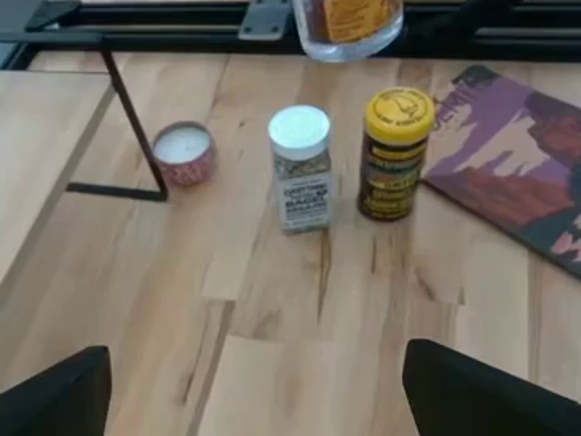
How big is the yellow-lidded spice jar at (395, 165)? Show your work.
Physical span ~ 10.8 cm
Edges: (391, 219), (401, 87)
Span in the image = sqrt((401 - 391)**2 + (219 - 87)**2) = 132 px
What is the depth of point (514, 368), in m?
0.369
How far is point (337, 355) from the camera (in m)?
0.398
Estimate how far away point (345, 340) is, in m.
0.402
